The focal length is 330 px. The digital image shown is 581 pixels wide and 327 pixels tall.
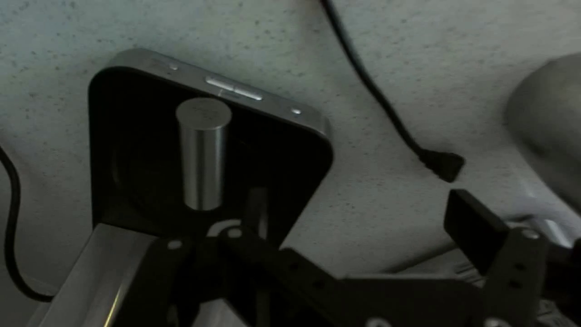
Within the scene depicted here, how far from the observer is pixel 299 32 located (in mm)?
230

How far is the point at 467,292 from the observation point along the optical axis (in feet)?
0.296

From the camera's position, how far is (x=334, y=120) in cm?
27.6

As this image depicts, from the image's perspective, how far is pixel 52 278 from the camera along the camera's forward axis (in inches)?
17.29

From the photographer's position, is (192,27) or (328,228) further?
(328,228)

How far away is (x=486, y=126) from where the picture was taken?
278mm

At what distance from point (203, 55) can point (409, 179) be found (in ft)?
0.701

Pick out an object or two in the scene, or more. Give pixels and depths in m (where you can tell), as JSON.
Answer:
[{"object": "black power cord", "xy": [372, 86]}, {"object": "black drip tray", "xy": [281, 154], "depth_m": 0.258}]

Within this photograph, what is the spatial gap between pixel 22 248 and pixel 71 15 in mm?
316

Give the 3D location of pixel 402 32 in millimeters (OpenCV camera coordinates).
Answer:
(75, -91, 228)

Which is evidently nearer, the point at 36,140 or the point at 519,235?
the point at 519,235

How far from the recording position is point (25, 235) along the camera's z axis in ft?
1.256

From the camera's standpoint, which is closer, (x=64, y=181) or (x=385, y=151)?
(x=385, y=151)

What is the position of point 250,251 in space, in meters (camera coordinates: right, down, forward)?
(-0.013, 0.027, 0.104)

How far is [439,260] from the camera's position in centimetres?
37.9

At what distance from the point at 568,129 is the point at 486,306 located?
0.207m

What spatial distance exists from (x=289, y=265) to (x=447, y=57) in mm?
214

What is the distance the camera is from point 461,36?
0.754 feet
